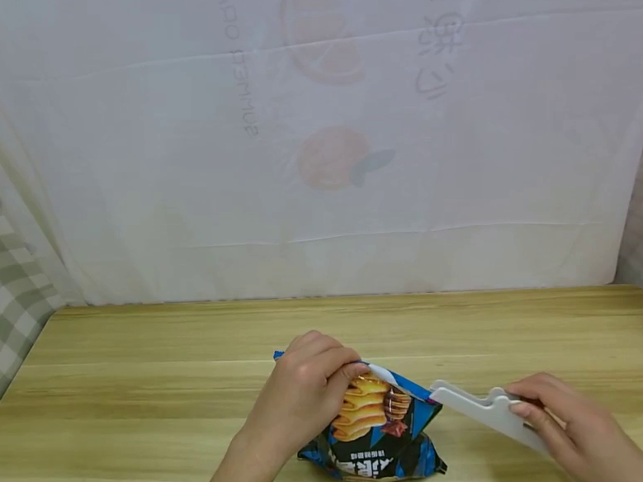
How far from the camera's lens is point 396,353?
588 mm

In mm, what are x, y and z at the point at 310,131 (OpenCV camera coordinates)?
(-14, -151, 474)

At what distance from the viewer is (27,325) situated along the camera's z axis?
0.596 m

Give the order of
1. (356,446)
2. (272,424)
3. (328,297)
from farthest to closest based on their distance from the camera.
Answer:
(328,297) > (356,446) > (272,424)

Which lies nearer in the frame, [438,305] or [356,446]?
[356,446]

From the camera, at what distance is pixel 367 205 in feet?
1.844

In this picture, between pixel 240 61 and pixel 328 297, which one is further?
pixel 328 297

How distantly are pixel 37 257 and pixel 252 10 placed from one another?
1.674ft

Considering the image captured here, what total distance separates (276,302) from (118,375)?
0.278 m

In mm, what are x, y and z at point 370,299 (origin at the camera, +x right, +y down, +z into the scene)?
(83, 110, 675)

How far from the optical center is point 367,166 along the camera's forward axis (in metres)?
0.518

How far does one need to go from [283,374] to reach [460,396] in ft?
0.619

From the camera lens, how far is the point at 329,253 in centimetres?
61.9

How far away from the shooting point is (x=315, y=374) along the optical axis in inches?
13.68

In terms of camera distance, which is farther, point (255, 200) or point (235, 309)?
point (235, 309)

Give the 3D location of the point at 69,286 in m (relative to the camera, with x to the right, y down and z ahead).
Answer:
(-0.434, 0.088, 0.621)

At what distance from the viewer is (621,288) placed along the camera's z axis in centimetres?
68.4

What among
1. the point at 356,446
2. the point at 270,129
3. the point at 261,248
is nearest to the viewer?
the point at 356,446

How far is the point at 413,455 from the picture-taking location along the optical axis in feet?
1.435

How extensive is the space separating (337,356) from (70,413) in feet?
1.389

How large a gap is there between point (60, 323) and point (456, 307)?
67.4cm

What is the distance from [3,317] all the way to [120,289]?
0.566ft

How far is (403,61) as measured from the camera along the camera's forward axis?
431 millimetres
